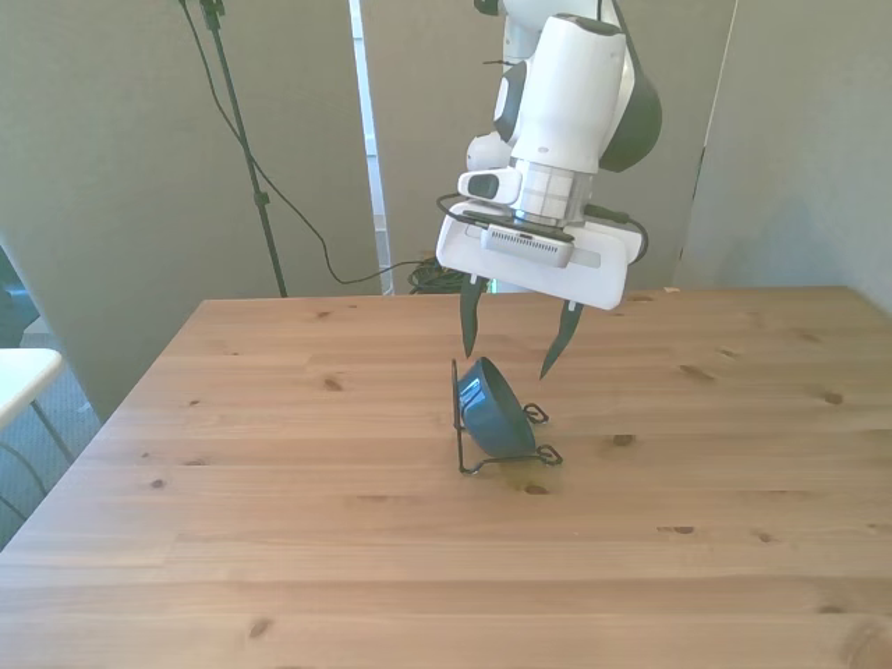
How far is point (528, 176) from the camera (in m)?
0.513
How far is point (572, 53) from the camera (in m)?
0.471
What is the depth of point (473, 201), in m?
0.552
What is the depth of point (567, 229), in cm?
54.0
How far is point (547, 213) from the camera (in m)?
0.519
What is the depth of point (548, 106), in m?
0.489
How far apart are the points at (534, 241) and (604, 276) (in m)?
0.078
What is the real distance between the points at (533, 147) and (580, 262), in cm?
12.2
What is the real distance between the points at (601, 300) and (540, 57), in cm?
23.4
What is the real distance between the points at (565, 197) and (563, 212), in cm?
1.4
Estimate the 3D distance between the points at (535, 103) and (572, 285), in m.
0.176
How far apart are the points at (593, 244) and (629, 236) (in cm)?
3.7
